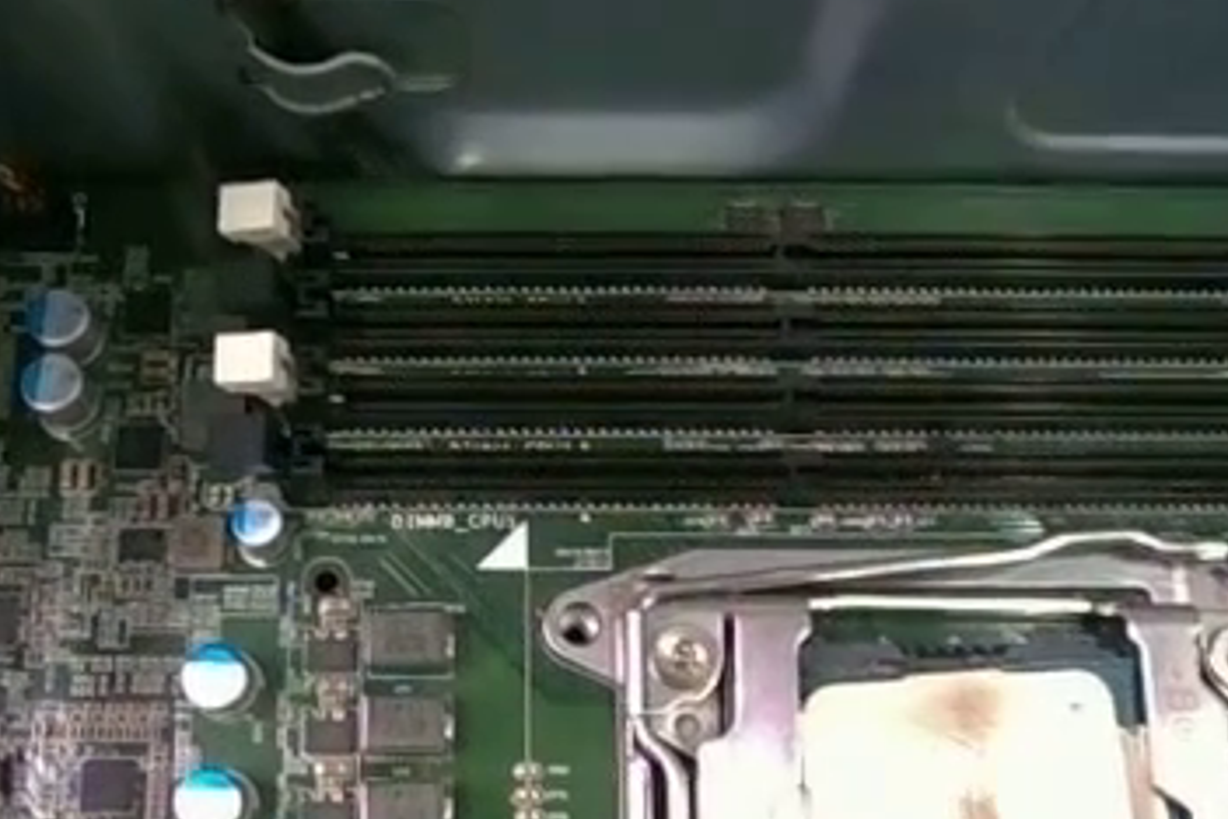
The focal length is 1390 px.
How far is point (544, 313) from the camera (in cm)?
18.3
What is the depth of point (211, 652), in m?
0.167
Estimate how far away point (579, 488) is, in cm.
17.8
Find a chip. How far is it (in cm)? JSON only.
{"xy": [411, 638], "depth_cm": 17.0}
